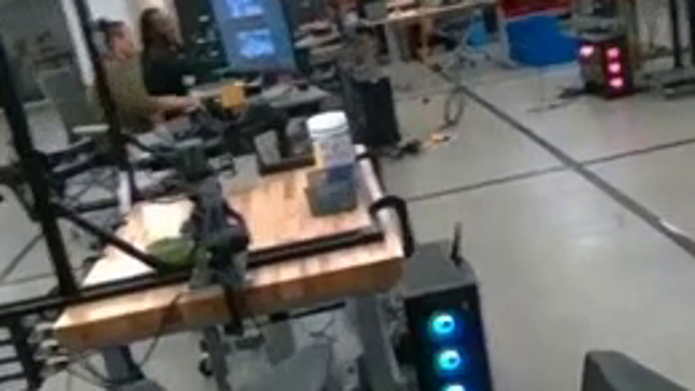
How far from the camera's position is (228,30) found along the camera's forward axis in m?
3.396

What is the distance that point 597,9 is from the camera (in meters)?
6.499

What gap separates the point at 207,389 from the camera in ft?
10.440

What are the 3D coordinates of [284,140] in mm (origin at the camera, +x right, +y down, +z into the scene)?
(-206, -180, 2942)

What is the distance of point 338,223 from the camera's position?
2.180m

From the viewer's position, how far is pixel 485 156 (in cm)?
565.7

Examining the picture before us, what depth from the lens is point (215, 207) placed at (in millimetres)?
1841

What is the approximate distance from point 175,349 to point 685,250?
7.177 feet

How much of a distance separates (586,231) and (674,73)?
2747mm

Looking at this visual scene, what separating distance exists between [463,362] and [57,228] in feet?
4.170

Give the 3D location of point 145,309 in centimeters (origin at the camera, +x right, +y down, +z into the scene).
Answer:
(-42.9, 24.4, 186.7)

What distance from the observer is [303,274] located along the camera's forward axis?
1.907 metres

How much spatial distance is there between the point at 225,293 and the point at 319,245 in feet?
0.927

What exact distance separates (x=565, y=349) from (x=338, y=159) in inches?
46.99

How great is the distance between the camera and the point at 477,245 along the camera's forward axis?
4221 mm

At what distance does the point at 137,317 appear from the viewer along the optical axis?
1870 mm

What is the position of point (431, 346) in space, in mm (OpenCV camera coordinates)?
(260, 463, 2634)

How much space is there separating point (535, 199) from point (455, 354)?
7.176ft
